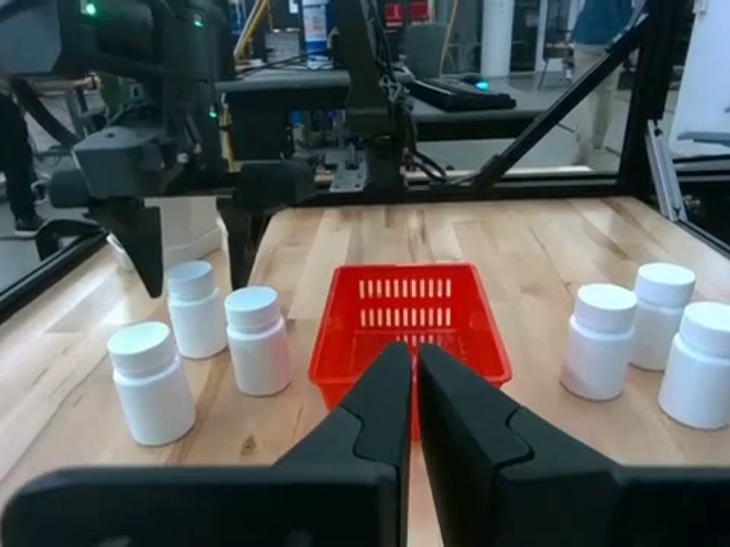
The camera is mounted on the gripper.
Question: How far away from the viewer does the spot at pixel [396, 363] sit?
Answer: 9 cm

Question: Which one's further back, the spot at pixel [415, 497] or the spot at pixel [295, 263]?
Answer: the spot at pixel [295, 263]

Question: So which is further, the spot at pixel [647, 231] or the spot at pixel [169, 476]?
Answer: the spot at pixel [647, 231]

Question: Checking: how far is the spot at pixel [396, 363] from the spot at pixel [169, 476]?
Answer: 6 cm

Question: Distance from the spot at pixel [295, 263] to the spot at pixel [647, 231]?
Answer: 34 cm

Question: How far off is the spot at pixel [415, 497] from the spot at pixel [256, 202]?
Answer: 19 cm

Question: If I'm looking through this camera, how far away is the spot at pixel [285, 445]?
Answer: 28 cm

Question: Guess how far the spot at pixel [256, 202] is from the lens.
Answer: 30 cm

